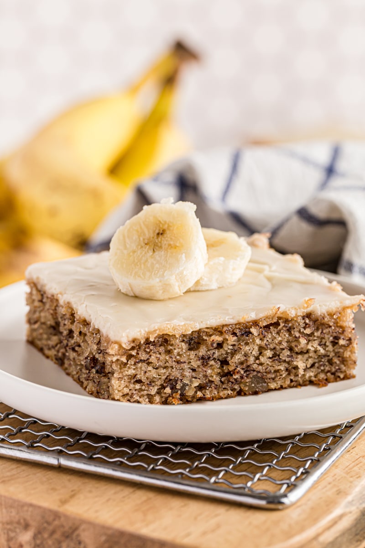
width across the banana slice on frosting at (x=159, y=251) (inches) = 1.3
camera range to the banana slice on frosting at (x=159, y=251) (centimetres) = 28.4
